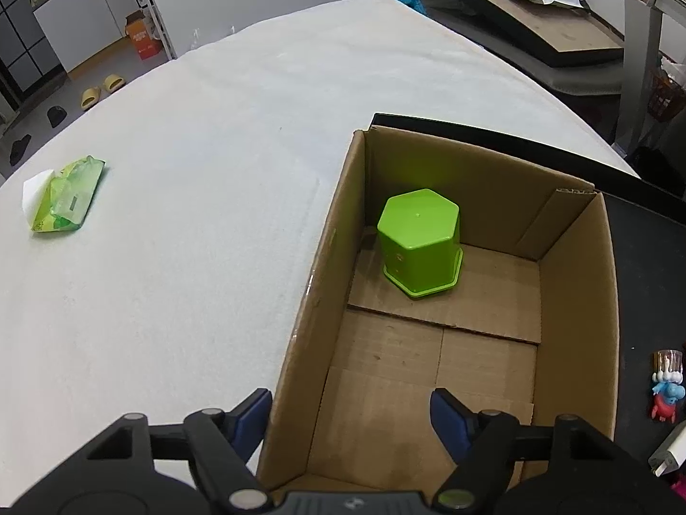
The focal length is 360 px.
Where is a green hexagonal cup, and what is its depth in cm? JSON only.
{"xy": [419, 225], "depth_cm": 19.4}
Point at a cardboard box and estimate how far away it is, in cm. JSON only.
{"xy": [525, 330], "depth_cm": 21.7}
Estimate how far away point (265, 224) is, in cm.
27.6
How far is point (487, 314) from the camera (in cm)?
22.5
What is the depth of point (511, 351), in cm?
21.8
